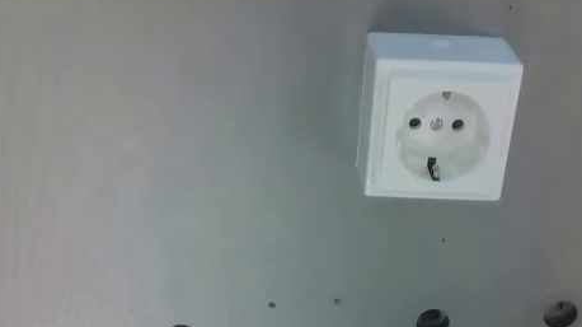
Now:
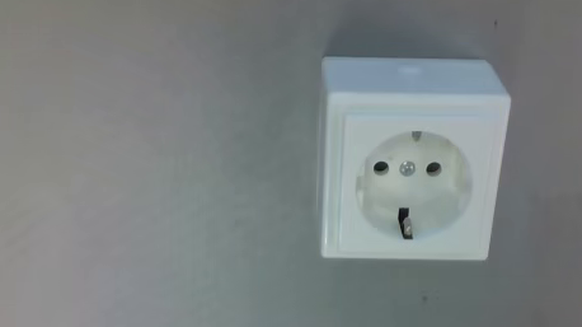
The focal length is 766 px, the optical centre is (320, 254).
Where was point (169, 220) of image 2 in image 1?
[232, 169]
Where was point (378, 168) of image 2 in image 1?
[412, 124]
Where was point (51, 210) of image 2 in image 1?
[134, 158]
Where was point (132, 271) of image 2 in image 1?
[198, 212]
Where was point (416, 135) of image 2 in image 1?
[446, 95]
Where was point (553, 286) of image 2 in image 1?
[551, 232]
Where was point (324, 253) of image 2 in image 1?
[367, 191]
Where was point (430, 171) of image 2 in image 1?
[455, 126]
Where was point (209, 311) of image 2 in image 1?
[260, 248]
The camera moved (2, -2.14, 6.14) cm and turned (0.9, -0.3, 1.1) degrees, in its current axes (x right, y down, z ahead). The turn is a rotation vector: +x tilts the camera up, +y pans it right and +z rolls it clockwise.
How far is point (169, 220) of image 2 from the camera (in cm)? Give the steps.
Same point in image 1: (232, 169)
Lens distortion: small
With the camera's turn undone = (232, 169) rotated by (-0.9, 0.3, -1.1) degrees = (235, 183)
Disparity in x = 235 - 169 = 66 px
Pixels from centre = 235 - 320 = -85 px
Depth = (focal length · move right - pixels from centre · move ahead) / disparity = (766 · 2 - (-85) · 6.14) / 66 = (1532 - (-521.9)) / 66 = 2053.9 / 66 = 31.1 cm
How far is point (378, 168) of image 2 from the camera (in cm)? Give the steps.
Same point in image 1: (412, 124)
Lens distortion: small
With the camera's turn undone = (412, 124) rotated by (-0.9, 0.3, -1.1) degrees = (413, 134)
Disparity in x = 413 - 378 = 35 px
Pixels from centre = 413 - 320 = 93 px
Depth = (focal length · move right - pixels from centre · move ahead) / disparity = (766 · 2 - 93 · 6.14) / 35 = (1532 - 571.02) / 35 = 960.98 / 35 = 27.5 cm
